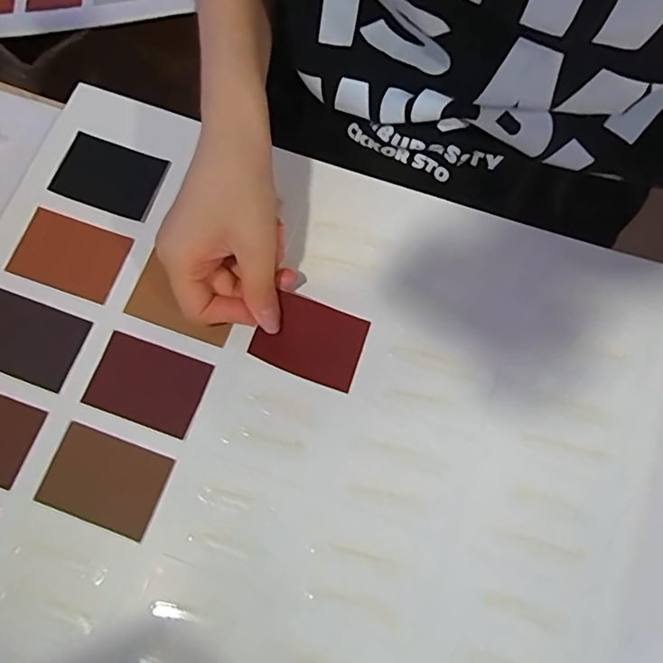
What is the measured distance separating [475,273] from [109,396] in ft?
0.80

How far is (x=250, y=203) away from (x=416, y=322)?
0.415ft

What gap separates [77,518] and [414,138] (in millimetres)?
305

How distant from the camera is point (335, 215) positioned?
0.35 metres

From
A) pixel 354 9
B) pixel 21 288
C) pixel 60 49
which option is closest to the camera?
pixel 354 9

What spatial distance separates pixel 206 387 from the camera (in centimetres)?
31.6

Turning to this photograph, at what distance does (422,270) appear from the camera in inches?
13.35

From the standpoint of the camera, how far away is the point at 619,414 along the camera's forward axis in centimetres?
30.4

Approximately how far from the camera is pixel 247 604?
28.8 centimetres

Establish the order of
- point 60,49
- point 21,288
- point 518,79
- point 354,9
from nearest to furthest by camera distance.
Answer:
point 518,79
point 354,9
point 21,288
point 60,49

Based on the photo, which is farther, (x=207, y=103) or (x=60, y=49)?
(x=60, y=49)

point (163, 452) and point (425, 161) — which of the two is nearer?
point (163, 452)

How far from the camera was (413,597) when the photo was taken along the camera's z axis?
0.29m

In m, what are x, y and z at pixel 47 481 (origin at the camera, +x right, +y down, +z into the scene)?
(-0.165, 0.087, 0.301)

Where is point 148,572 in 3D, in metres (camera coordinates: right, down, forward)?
(-0.102, 0.134, 0.289)

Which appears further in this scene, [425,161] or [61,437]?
[425,161]

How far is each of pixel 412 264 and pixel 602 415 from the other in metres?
0.15

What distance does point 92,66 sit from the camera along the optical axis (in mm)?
629

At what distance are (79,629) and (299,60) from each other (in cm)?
34.7

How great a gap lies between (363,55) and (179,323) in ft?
0.65

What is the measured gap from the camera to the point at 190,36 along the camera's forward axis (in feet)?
2.23

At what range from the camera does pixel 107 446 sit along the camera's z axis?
0.31 meters

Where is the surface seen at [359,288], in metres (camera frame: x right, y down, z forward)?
(0.018, -0.028, 0.334)
